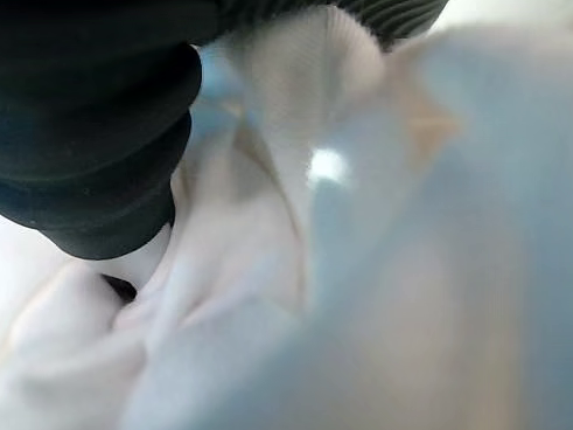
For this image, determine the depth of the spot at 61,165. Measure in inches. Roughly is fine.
approx. 3 in
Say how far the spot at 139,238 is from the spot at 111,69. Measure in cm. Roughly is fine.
approx. 3 cm
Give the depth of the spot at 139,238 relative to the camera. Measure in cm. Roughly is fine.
approx. 8 cm
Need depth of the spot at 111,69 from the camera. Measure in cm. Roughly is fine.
approx. 6 cm
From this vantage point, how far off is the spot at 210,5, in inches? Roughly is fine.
approx. 3 in
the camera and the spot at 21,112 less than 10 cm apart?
yes
